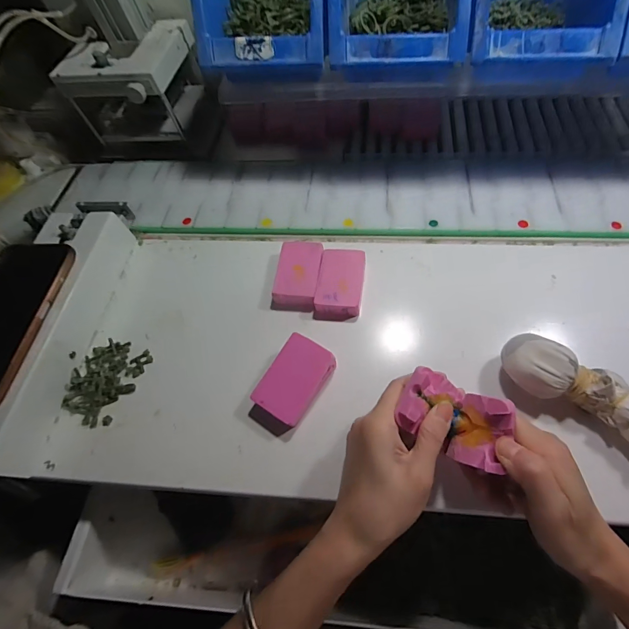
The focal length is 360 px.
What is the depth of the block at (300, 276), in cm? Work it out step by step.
Edges: (302, 241), (290, 310)
True size ≈ 7.3 cm
Size in pixels = √((302 - 290)² + (310 - 241)²) = 70 px
Distance from the camera = focal length · true size / size in pixels = 360 · 7.3 / 70 = 37.5 cm
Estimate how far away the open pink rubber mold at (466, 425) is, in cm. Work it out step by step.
Edges: (402, 390), (512, 435)
True size ≈ 8.2 cm
Size in pixels = √((512 - 402)² + (435 - 390)²) = 119 px
Distance from the camera = focal length · true size / size in pixels = 360 · 8.2 / 119 = 24.8 cm
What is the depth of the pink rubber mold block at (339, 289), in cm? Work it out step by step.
Edges: (344, 249), (334, 321)
True size ≈ 7.3 cm
Size in pixels = √((344 - 334)² + (321 - 249)²) = 73 px
Distance from the camera = focal length · true size / size in pixels = 360 · 7.3 / 73 = 36.0 cm
